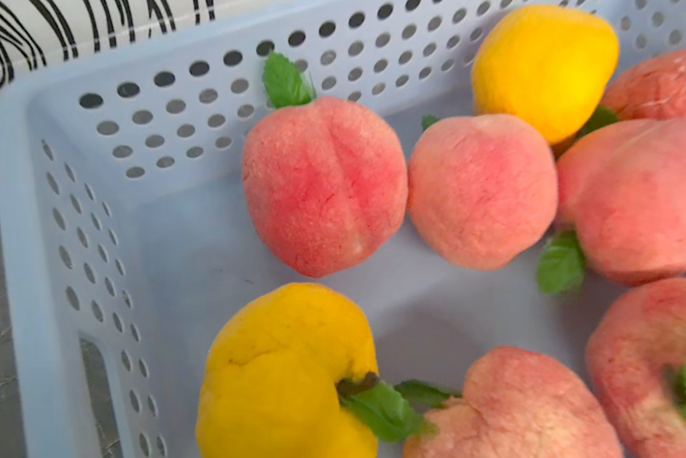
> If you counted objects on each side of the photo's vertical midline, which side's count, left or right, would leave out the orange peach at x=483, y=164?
left
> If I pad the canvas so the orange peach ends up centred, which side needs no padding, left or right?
left
